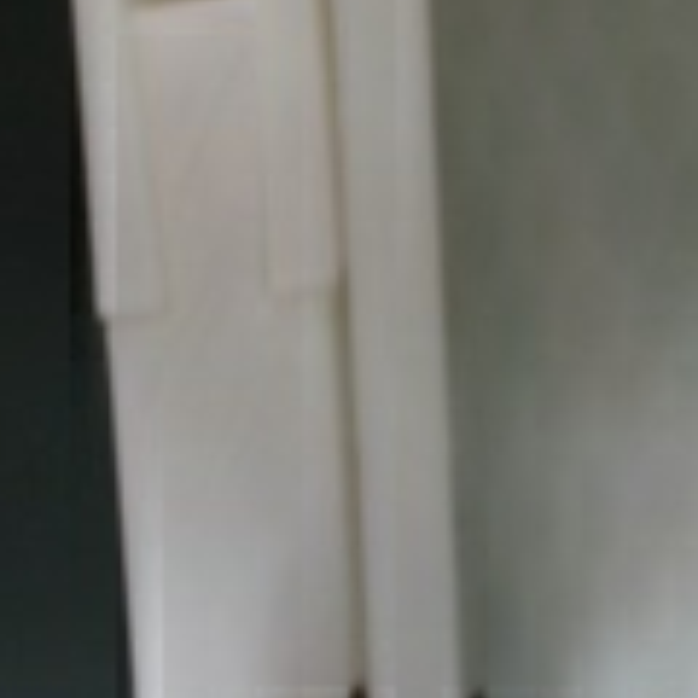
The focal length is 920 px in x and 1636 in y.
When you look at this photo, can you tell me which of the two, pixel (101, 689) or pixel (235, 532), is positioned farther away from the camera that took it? Pixel (101, 689).
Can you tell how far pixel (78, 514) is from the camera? 0.12 m.
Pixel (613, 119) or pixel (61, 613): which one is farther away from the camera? Pixel (61, 613).
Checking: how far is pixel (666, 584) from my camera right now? 0.08 m.
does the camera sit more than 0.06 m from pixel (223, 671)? Yes.
